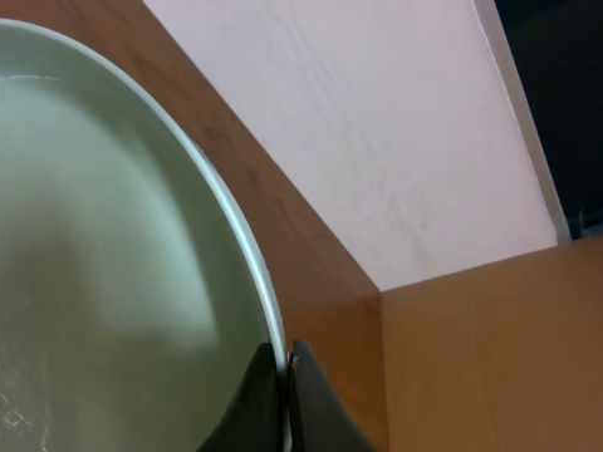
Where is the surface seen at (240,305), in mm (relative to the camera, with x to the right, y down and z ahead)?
(-17, 22, 113)

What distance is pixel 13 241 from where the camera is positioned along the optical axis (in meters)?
0.136

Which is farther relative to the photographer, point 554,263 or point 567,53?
point 554,263

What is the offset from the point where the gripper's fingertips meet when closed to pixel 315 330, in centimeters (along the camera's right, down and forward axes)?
(2.9, 12.9, 54.6)

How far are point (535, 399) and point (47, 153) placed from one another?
735 mm

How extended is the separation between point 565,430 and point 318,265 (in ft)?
1.400

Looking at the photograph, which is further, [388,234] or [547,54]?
[388,234]

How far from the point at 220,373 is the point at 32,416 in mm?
80

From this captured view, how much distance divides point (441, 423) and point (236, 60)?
0.660m

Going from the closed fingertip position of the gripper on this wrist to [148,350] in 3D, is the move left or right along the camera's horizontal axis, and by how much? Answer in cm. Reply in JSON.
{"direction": "left", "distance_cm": 4.2}

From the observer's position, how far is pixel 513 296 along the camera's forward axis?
77.2cm

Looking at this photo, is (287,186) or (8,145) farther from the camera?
(287,186)

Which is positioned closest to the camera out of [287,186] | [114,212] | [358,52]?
[114,212]

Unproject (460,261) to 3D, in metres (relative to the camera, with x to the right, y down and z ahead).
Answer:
(0.323, 0.073, 0.854)

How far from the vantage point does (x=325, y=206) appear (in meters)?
0.773

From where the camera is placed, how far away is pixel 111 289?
13.0 centimetres

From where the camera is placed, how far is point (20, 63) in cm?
11.8

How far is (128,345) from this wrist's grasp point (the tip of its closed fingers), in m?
0.061

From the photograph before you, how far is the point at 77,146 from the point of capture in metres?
0.124

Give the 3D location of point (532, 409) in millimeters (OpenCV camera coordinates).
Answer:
(346, 278, 636)

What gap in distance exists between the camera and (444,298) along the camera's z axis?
84.6cm

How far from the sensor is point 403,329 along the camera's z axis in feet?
2.756

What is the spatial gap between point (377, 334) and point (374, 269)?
0.136m

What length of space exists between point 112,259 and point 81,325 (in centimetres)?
2.8

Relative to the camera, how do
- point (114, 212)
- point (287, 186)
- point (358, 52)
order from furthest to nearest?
point (287, 186) > point (358, 52) > point (114, 212)

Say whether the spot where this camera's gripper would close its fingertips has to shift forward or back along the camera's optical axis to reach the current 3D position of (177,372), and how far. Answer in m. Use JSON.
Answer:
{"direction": "forward", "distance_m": 0.030}

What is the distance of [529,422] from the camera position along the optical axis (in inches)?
24.69
